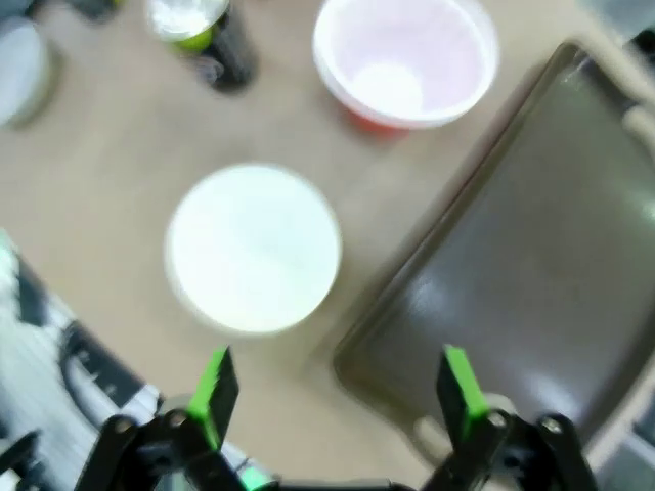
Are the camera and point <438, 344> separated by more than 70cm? No
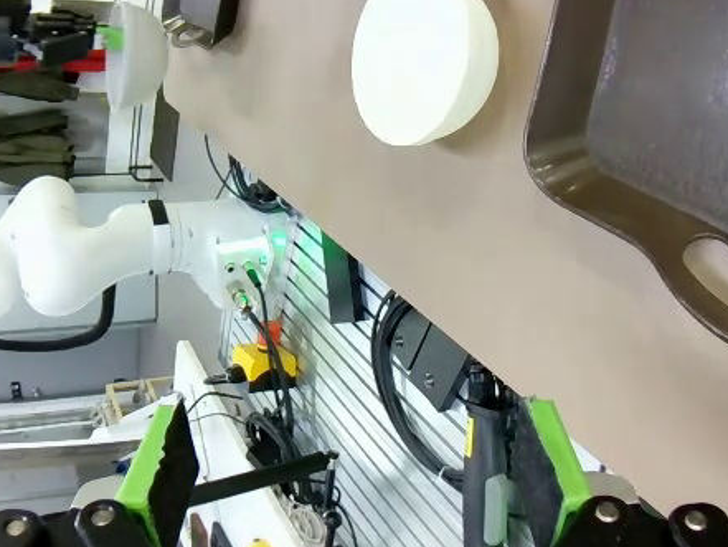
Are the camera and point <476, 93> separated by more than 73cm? No
